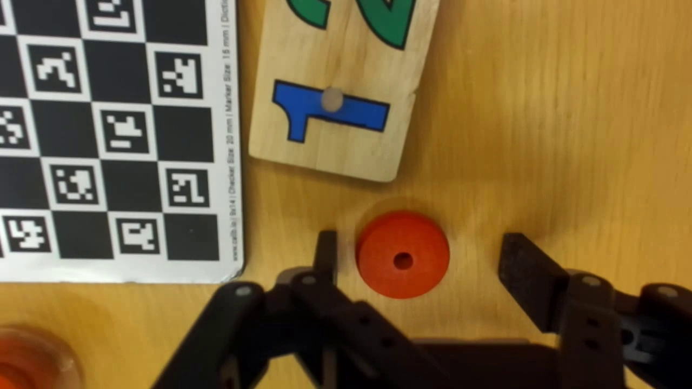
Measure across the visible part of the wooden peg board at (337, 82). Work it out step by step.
Real span ≈ 5.3 cm
Opposite edges: (258, 73), (415, 91)
Apparent span = √((415 - 258)² + (91 - 73)²) = 158 px
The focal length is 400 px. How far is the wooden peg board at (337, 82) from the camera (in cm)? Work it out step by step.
Distance = focal length · real span / apparent span = 400 · 5.3 / 158 = 13.4 cm
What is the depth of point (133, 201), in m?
0.15
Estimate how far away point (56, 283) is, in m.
0.17
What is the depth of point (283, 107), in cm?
13.4
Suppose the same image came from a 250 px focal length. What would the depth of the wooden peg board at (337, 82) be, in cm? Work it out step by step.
Distance = focal length · real span / apparent span = 250 · 5.3 / 158 = 8.4 cm
